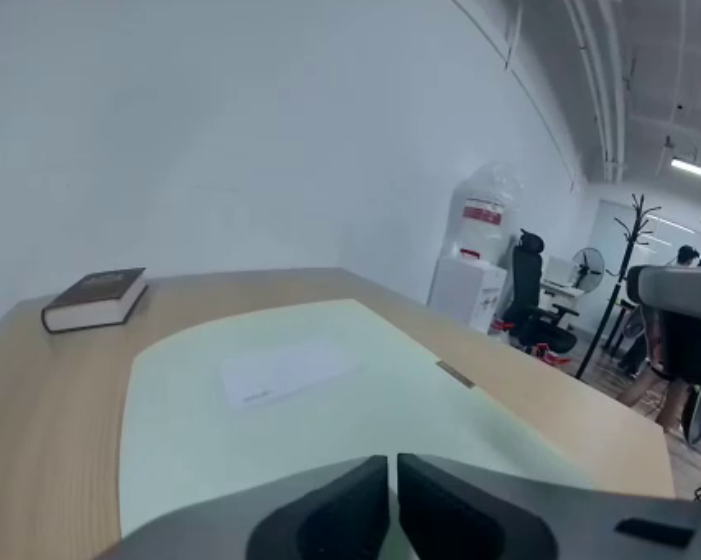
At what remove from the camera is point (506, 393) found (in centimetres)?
27.7

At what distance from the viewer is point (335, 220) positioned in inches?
35.17

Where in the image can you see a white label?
(281, 375)

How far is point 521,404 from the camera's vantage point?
253mm

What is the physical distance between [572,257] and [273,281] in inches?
176.75

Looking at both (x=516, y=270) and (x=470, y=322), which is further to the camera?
(x=516, y=270)

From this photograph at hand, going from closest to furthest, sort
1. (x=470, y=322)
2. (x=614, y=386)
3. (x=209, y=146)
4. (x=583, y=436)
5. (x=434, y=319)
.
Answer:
1. (x=583, y=436)
2. (x=434, y=319)
3. (x=209, y=146)
4. (x=470, y=322)
5. (x=614, y=386)

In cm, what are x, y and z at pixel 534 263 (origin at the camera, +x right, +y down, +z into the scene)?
(149.1, -19.3, 172.8)

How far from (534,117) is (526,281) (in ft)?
4.287

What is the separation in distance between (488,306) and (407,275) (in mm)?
485

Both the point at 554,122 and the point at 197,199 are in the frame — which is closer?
the point at 197,199

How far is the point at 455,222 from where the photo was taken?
1.237 m

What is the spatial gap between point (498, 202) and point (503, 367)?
97.5cm

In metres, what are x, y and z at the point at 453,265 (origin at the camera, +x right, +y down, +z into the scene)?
(0.523, -0.088, 1.206)

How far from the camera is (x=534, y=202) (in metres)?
1.822

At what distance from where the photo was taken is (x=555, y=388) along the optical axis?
29.2cm

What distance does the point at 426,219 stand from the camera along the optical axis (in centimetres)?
114.8

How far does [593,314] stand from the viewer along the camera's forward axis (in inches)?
113.50
